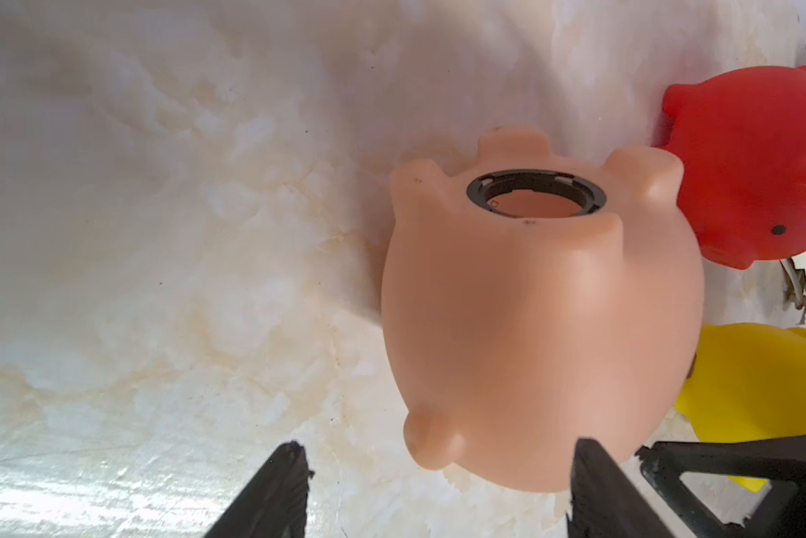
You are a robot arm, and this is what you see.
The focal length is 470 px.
If you read the image row by row starting at the bottom edge, which of the yellow piggy bank at (765, 383) or the red piggy bank at (765, 167) comes up first? Answer: The yellow piggy bank.
Suppose the arm on whichever side of the frame is closer handles the red piggy bank at (765, 167). Is that the left-side arm? Answer: No.
With col = int(2 * x / width), which index would the red piggy bank at (765, 167) get, column 1 or column 0? Answer: Column 1.
